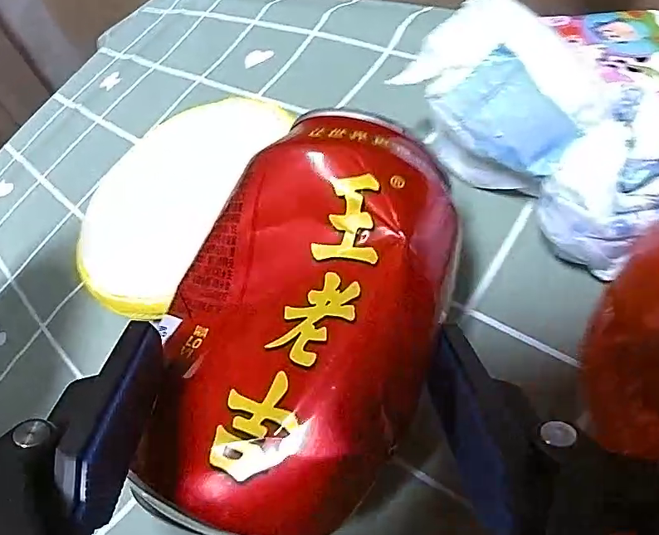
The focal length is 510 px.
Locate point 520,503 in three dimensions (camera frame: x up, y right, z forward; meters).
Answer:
(-0.036, 0.029, 0.067)

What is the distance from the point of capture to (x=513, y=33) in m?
0.13

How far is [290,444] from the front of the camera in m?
0.09

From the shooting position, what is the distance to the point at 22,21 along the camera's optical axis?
0.52 metres

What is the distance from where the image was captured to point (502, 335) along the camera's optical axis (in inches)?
5.71

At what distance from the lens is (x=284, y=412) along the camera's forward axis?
0.299ft

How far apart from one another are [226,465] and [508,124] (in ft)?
0.38

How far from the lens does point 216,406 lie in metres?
0.09

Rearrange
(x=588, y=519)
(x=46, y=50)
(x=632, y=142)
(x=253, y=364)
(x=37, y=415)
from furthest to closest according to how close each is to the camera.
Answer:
(x=46, y=50)
(x=37, y=415)
(x=632, y=142)
(x=253, y=364)
(x=588, y=519)

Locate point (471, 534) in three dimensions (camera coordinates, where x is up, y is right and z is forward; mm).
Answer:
(-72, 38, 118)

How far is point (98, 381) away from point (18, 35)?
25.95 inches

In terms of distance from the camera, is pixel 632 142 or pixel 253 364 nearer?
pixel 253 364

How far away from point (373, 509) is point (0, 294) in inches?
7.91

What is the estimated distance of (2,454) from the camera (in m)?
0.07

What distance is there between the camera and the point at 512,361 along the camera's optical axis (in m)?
0.14

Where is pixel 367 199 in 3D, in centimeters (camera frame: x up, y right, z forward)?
(1.5, 0.8, 11.1)

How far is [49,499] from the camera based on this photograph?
0.06m

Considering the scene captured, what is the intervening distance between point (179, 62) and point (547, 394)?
0.866 feet

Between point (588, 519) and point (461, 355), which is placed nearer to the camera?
point (588, 519)

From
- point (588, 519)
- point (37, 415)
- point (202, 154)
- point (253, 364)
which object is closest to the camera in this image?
point (588, 519)

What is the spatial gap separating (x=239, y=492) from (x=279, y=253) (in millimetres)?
50

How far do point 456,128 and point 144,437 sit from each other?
12.2cm
